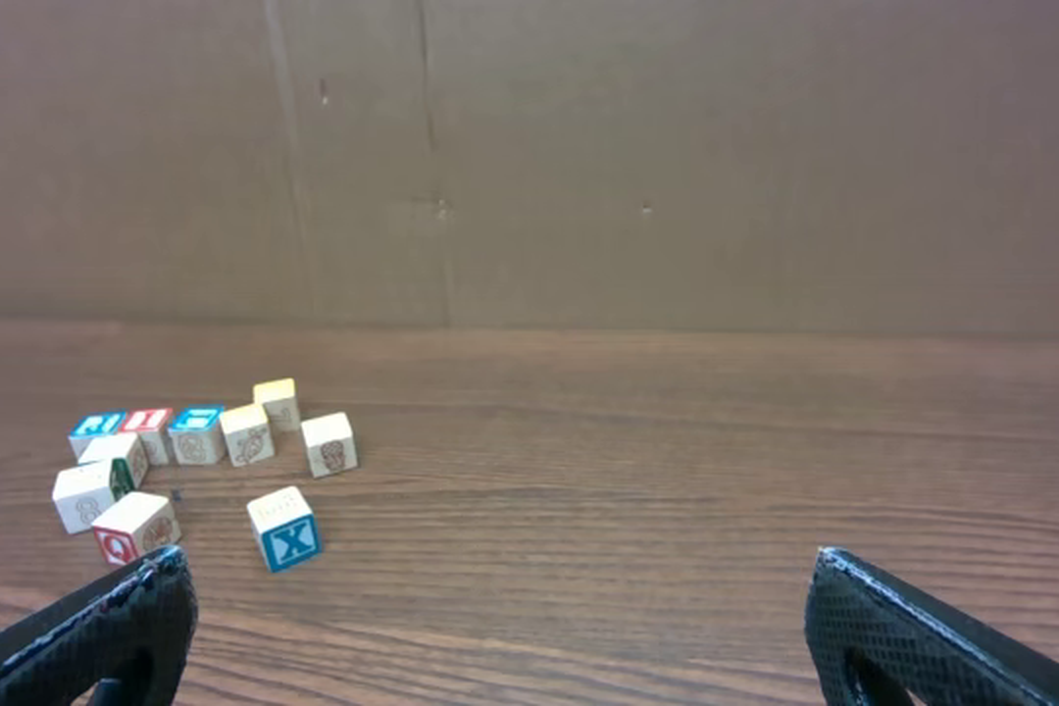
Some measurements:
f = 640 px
### Width across the pale wooden block seen at 326,432, please.
approx. 32 mm

